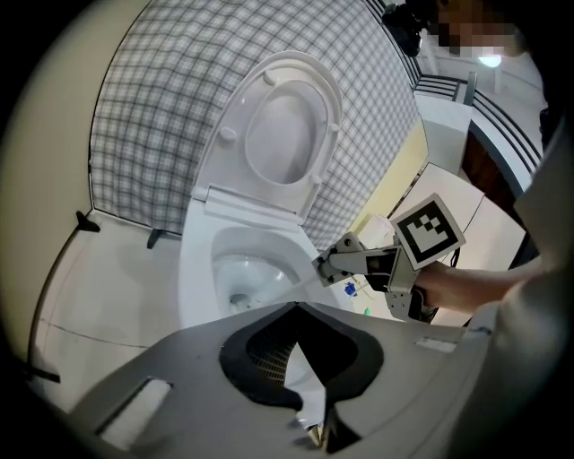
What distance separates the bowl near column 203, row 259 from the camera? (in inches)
7.8

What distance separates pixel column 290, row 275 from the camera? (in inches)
17.2

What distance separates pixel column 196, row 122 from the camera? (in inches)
15.1

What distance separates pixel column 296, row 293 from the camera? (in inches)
15.8

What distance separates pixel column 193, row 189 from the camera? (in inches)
11.2

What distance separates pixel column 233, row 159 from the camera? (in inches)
11.9

